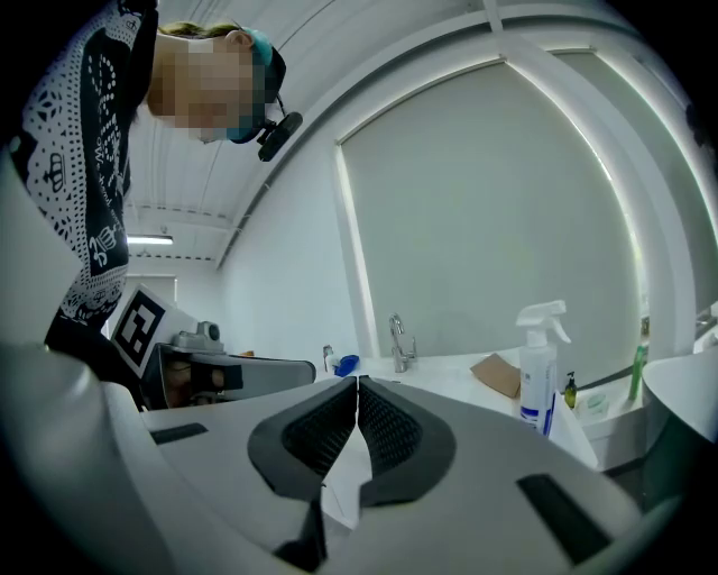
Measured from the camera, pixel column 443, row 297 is 812 millimeters away.
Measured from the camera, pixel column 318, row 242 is 1127 millimeters away.
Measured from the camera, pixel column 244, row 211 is 2091 millimeters away.
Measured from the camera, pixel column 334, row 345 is 1023 millimeters away.
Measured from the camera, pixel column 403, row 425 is 66 millimeters away.
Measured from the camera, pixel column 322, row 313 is 1091 millimeters away.
